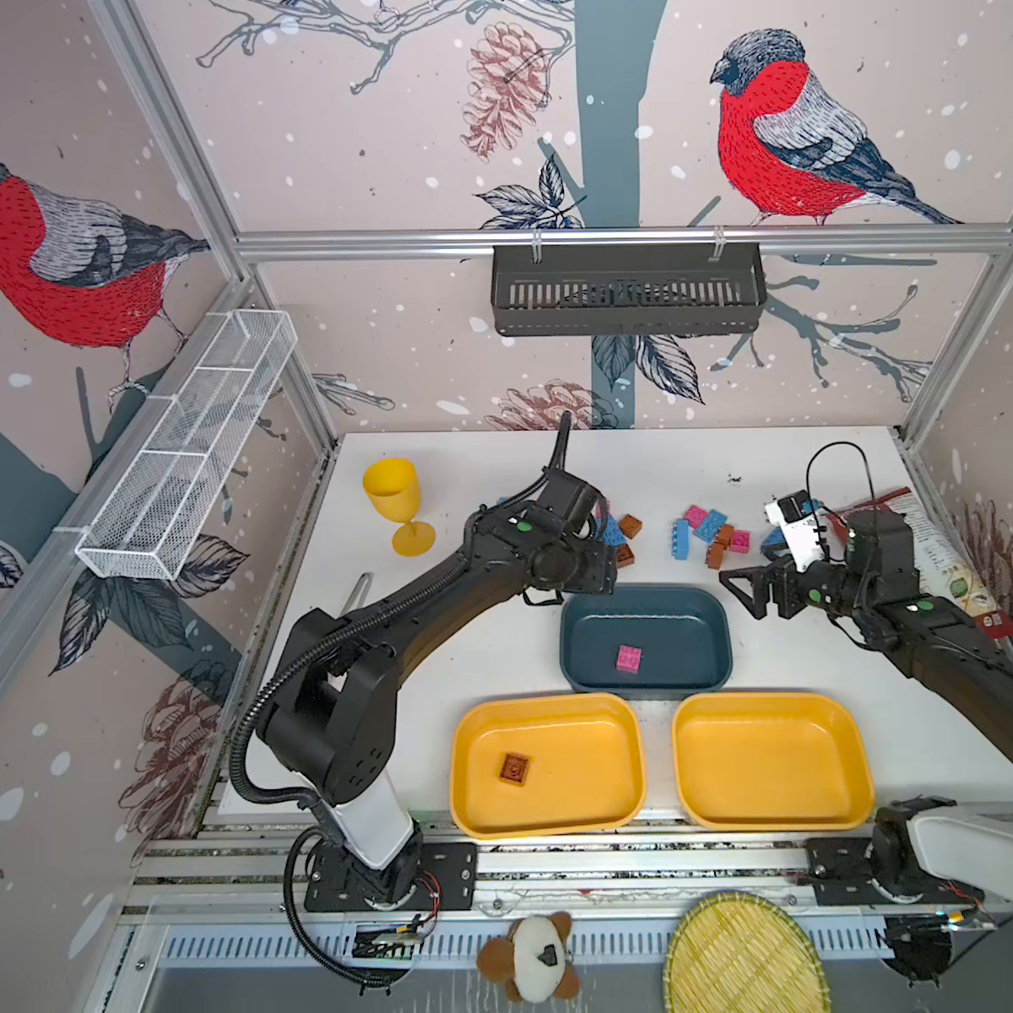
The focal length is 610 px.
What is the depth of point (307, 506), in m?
1.212
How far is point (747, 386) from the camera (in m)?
1.223
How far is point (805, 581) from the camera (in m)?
0.741
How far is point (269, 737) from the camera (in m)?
0.481
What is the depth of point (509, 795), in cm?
80.9
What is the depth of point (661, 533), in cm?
108.9
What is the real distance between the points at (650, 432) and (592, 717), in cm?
62.3
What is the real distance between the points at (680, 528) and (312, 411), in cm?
75.2
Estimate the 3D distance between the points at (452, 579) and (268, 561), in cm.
71.8
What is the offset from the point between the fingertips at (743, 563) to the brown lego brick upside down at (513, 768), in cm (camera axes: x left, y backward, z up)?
31.1, 2.8, -26.8
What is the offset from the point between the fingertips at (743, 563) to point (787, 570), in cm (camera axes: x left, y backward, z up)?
-2.6, 10.5, 0.5
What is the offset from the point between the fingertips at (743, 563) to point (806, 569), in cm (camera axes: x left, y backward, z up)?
-5.3, 9.5, 0.4
